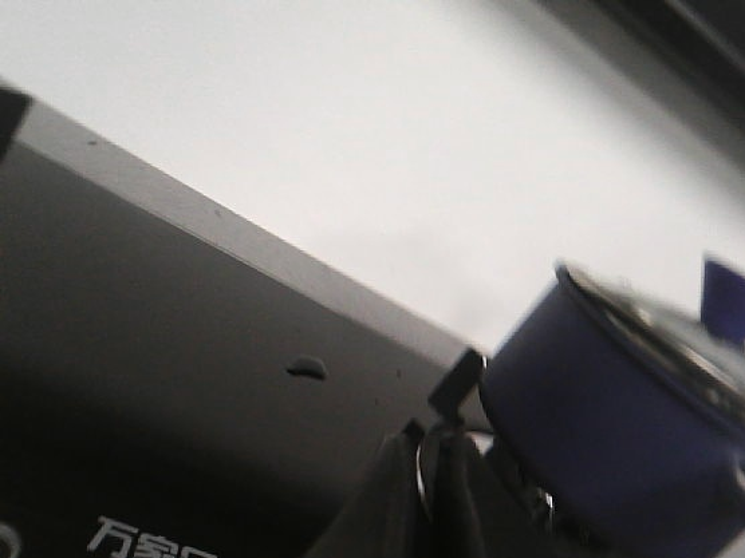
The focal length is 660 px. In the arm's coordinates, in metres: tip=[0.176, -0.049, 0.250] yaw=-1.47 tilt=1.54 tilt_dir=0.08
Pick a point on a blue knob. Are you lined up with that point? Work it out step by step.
Blue knob: at (736, 301)
Going straight down, the gripper lands: below the image
Offset right in the image ≈ 0.162 m
Offset up in the image ≈ 0.209 m
Image right, in the arm's axes = (cos(yaw), sin(yaw)) = (cos(-1.47), sin(-1.47)) = (0.101, -0.995)
Image up, in the arm's axes = (-sin(yaw), cos(yaw)) = (0.995, 0.101)
Move = offset right × image right + offset up × image up = 0.162 × (0.101, -0.995) + 0.209 × (0.995, 0.101) = (0.224, -0.140) m
Target = tip + move = (0.176, -0.049) + (0.224, -0.140) = (0.400, -0.189) m
Length of the move = √(0.224² + (-0.140)²) = 0.264 m
Lined up (within 0.02 m)? 0.264 ≥ 0.02, so no
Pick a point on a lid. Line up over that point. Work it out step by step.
Lid: at (696, 356)
Going straight down, the gripper lands: below the image
Offset right in the image ≈ 0.132 m
Offset up in the image ≈ 0.158 m
Image right, in the arm's axes = (cos(yaw), sin(yaw)) = (cos(-1.47), sin(-1.47)) = (0.101, -0.995)
Image up, in the arm's axes = (-sin(yaw), cos(yaw)) = (0.995, 0.101)
Move = offset right × image right + offset up × image up = 0.132 × (0.101, -0.995) + 0.158 × (0.995, 0.101) = (0.171, -0.115) m
Target = tip + move = (0.176, -0.049) + (0.171, -0.115) = (0.347, -0.164) m
Length of the move = √(0.171² + (-0.115)²) = 0.206 m
Lined up to begin with (within 0.02 m)? 0.206 ≥ 0.02, so no
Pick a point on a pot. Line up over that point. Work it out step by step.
Pot: at (617, 430)
Going straight down, the gripper lands: below the image
Offset right in the image ≈ 0.127 m
Offset up in the image ≈ 0.158 m
Image right, in the arm's axes = (cos(yaw), sin(yaw)) = (cos(-1.47), sin(-1.47)) = (0.101, -0.995)
Image up, in the arm's axes = (-sin(yaw), cos(yaw)) = (0.995, 0.101)
Move = offset right × image right + offset up × image up = 0.127 × (0.101, -0.995) + 0.158 × (0.995, 0.101) = (0.170, -0.110) m
Target = tip + move = (0.176, -0.049) + (0.170, -0.110) = (0.346, -0.159) m
Length of the move = √(0.170² + (-0.110)²) = 0.202 m
Lined up to begin with (within 0.02 m)? 0.202 ≥ 0.02, so no
